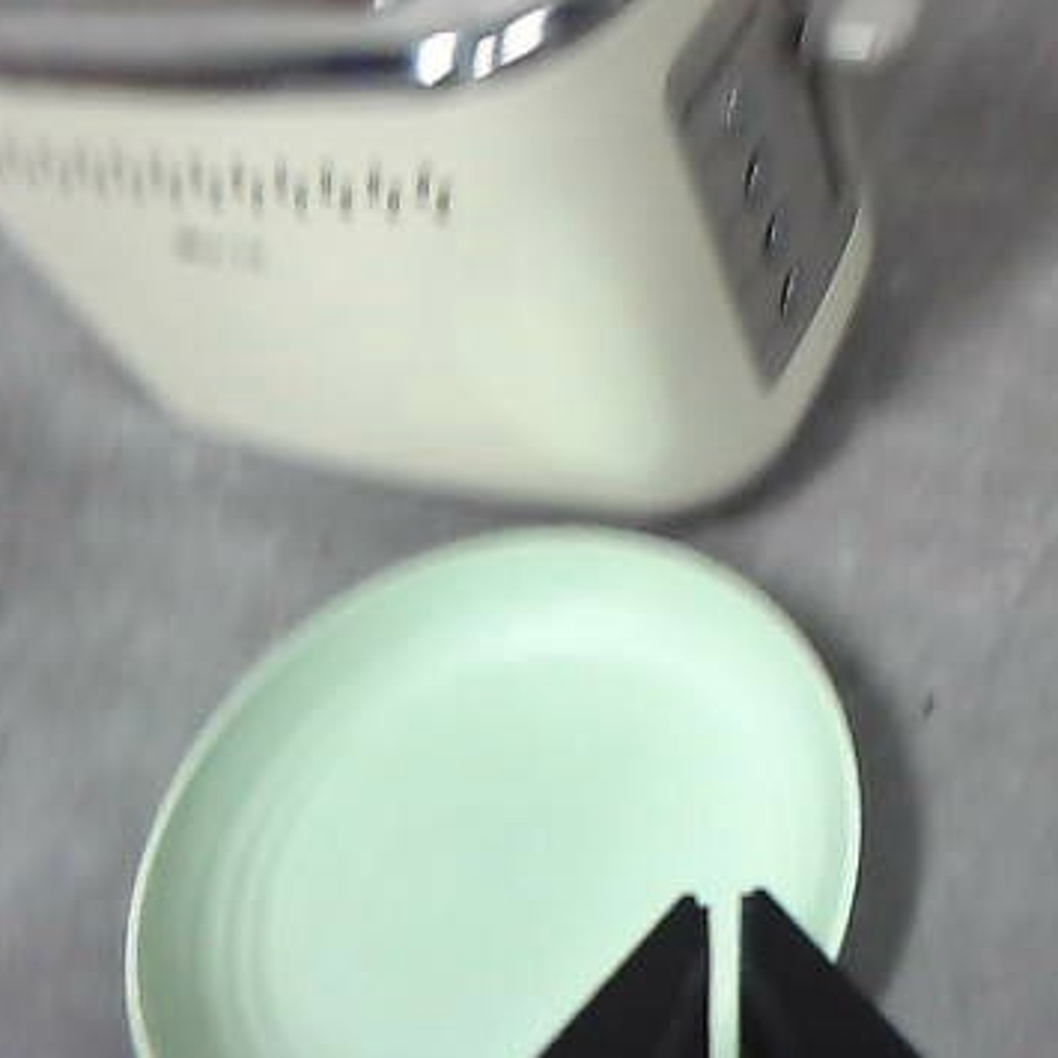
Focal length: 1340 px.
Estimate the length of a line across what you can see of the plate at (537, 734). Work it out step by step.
Physical span ≈ 19.7 cm
Opposite edges: (127, 963), (853, 770)
Apparent span = sqrt((853 - 127)^2 + (963 - 770)^2) = 751 px
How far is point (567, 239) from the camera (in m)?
0.314
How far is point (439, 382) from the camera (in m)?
0.377
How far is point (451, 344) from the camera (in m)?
0.357
